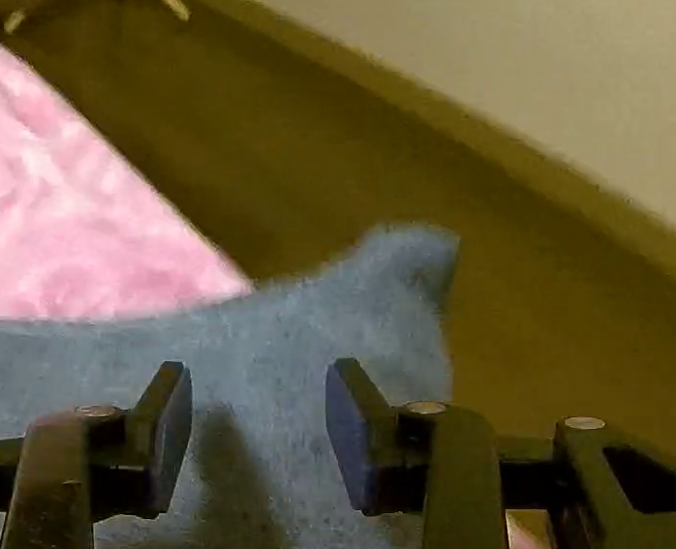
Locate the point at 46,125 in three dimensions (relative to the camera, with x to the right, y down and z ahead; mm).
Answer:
(-141, -71, 327)

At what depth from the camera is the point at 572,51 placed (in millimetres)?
1014

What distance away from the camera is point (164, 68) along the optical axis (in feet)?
4.876

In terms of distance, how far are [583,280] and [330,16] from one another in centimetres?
70.5

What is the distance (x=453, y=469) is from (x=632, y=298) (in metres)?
1.050

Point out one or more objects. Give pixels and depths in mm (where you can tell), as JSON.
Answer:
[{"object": "jeans", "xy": [59, 367]}, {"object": "floor", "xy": [446, 154], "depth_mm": 1275}]

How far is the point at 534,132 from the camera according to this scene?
1149mm

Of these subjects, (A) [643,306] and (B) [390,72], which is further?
(B) [390,72]

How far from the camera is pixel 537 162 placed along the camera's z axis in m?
1.161

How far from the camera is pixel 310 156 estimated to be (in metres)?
1.276

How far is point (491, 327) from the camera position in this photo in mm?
1014

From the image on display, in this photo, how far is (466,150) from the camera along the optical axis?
1271 mm

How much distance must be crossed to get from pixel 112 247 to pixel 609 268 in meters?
0.966

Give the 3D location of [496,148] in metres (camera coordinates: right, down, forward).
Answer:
(0.275, -0.211, 1.212)

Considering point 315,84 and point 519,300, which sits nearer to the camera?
point 519,300

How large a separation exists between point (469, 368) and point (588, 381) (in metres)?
0.168

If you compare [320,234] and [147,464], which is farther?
[320,234]

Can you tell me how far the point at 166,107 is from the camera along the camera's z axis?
1.382 m
